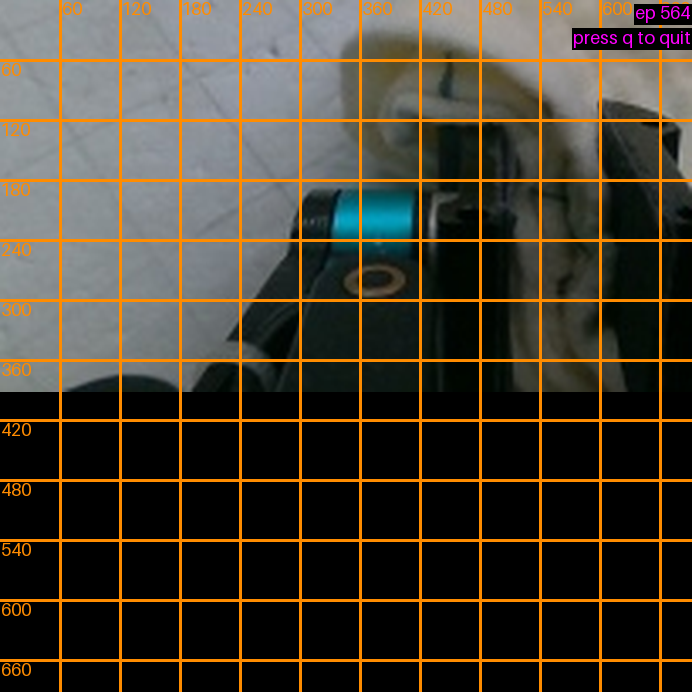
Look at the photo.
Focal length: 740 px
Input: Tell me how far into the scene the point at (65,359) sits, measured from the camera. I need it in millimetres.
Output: approx. 105 mm
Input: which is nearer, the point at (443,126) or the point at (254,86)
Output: the point at (443,126)
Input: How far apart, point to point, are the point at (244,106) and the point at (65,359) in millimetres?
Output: approx. 44 mm
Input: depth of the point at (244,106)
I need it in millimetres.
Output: approx. 122 mm
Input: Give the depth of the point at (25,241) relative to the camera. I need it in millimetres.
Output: approx. 112 mm
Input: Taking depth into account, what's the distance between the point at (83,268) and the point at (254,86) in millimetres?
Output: approx. 38 mm
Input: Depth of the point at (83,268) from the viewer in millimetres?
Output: approx. 110 mm
